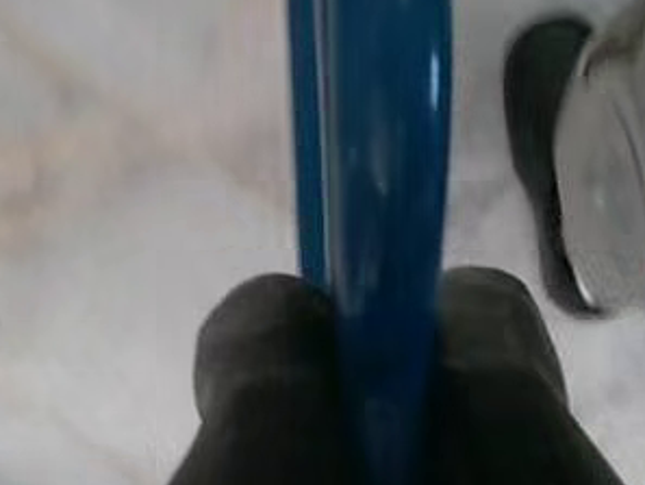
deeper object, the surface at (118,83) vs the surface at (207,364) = The surface at (118,83)
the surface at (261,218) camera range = 58.4 centimetres
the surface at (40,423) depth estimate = 62.8 centimetres
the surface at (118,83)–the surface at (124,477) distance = 28.4 centimetres
